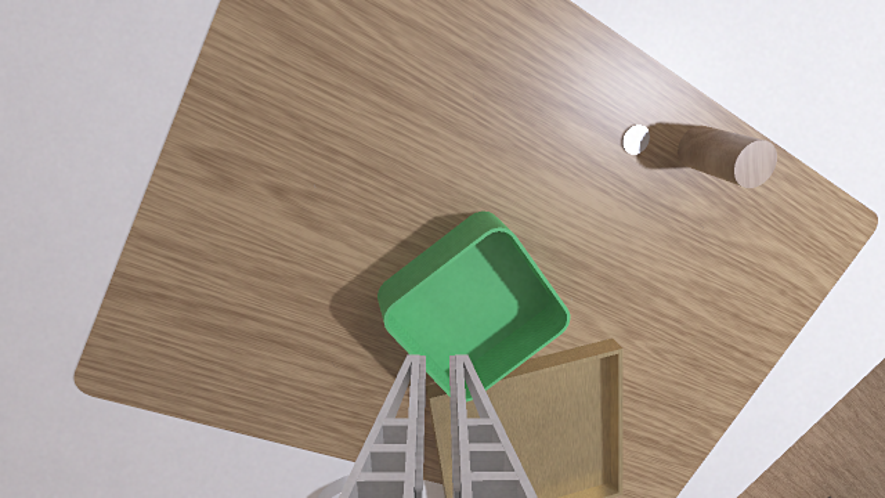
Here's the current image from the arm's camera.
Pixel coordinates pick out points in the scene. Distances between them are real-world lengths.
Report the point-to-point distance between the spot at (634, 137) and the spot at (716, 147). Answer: 0.065 metres.
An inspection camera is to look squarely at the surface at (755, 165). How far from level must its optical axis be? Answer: 90 deg.
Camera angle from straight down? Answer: 25 deg.
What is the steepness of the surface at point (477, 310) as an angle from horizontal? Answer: 0 deg.
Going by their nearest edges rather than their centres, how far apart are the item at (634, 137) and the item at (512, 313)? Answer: 0.123 metres.
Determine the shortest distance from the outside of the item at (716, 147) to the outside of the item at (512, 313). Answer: 0.162 metres.
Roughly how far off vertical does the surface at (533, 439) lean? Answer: 90 deg.
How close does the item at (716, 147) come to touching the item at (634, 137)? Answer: 0.032 metres.
